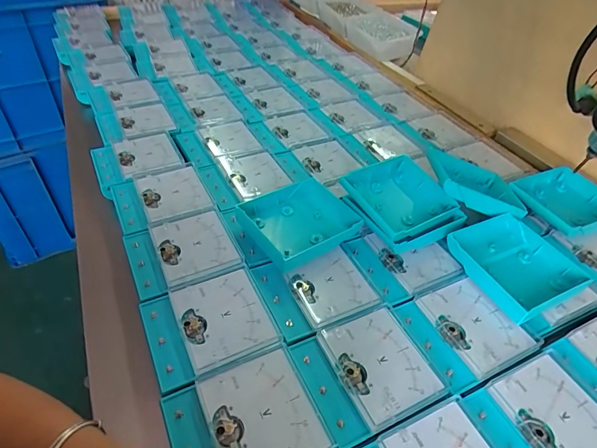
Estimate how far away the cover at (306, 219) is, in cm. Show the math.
Edge pixels: (236, 208), (362, 225)
Actual size ~ 15.3 cm
Apparent size = sqrt((362 - 236)**2 + (225 - 208)**2) = 127 px
Focal length ~ 390 px
Distance from the camera = focal length * actual size / apparent size = 390 * 15.3 / 127 = 47.0 cm
